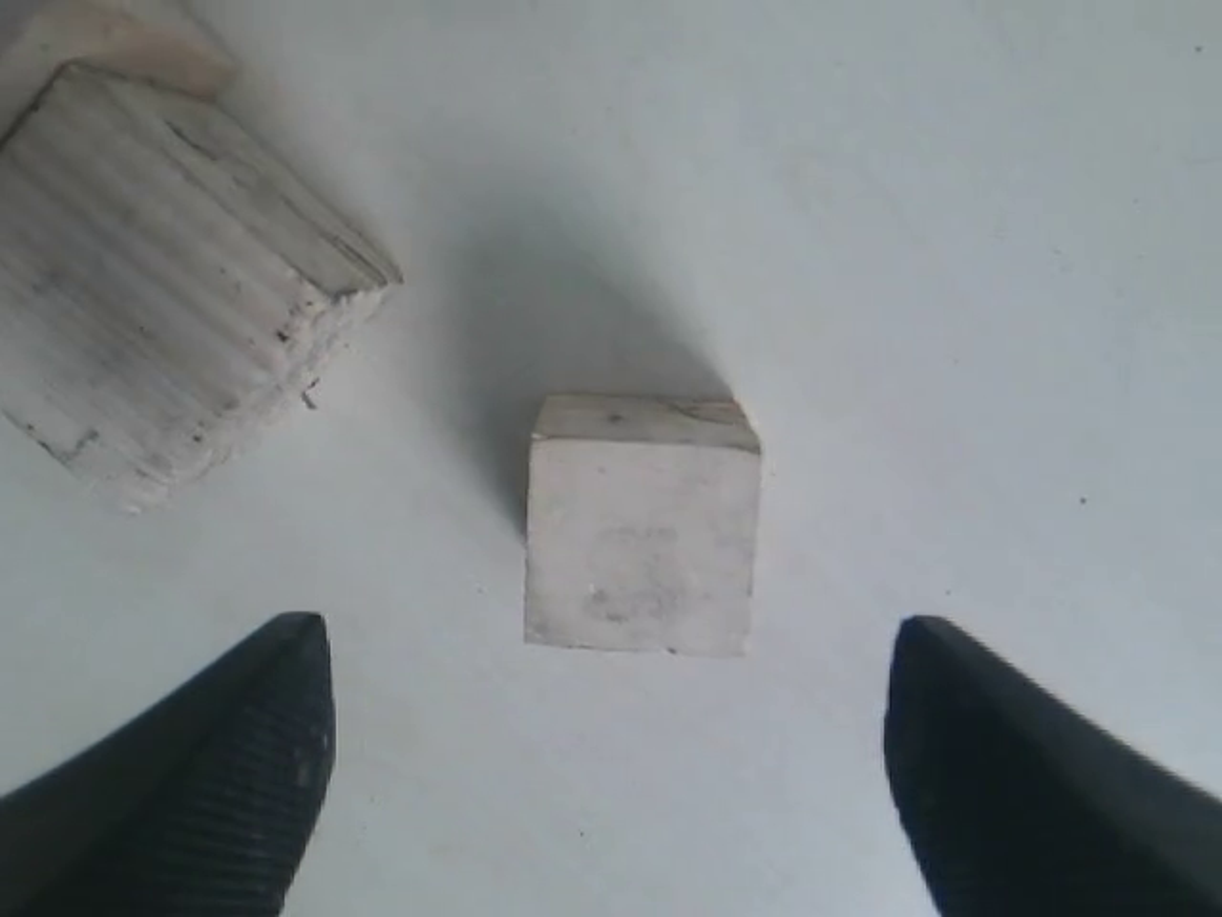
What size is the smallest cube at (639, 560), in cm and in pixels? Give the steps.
Real span ≈ 5.0 cm
Endpoints: (635, 650), (649, 398)
Span in pixels = √((649 − 635)² + (650 − 398)²) = 252 px
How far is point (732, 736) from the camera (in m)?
0.217
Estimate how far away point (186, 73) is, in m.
0.163
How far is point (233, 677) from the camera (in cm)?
9.7
